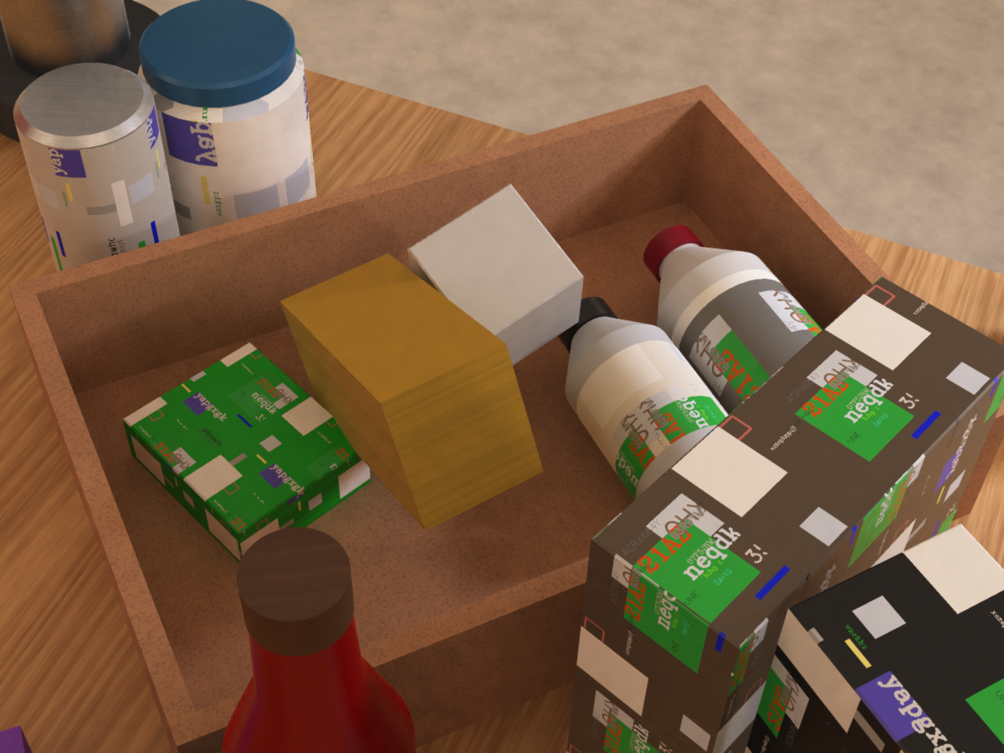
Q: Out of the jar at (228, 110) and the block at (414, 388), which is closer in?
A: The block, I think.
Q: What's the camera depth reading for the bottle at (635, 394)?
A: Approximately 66.0 cm.
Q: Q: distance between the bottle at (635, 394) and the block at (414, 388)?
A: 13.0 cm
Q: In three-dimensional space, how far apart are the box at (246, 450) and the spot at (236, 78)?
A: Straight line: 18.9 cm.
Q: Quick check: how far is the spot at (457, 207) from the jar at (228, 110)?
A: Around 12.6 cm, point to point.
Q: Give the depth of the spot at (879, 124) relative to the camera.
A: 192.6 cm or so.
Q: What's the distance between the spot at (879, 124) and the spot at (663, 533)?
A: Looks like 160.6 cm.
